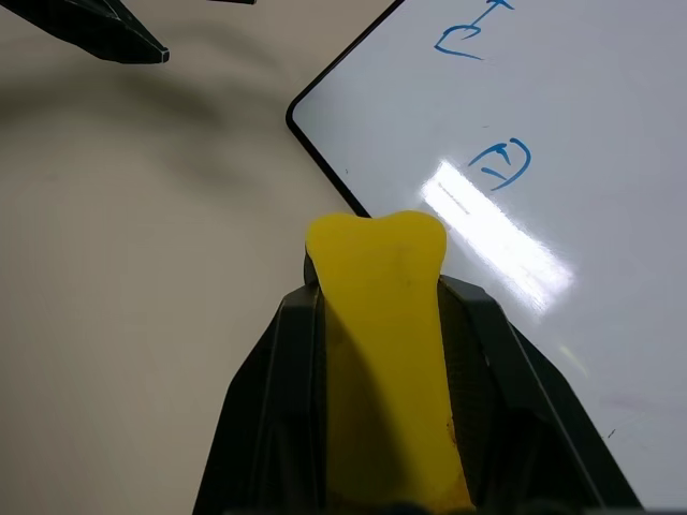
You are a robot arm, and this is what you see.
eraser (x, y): (x=386, y=355)
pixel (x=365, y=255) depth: 9.5 cm.
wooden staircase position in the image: Not found.
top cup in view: No.
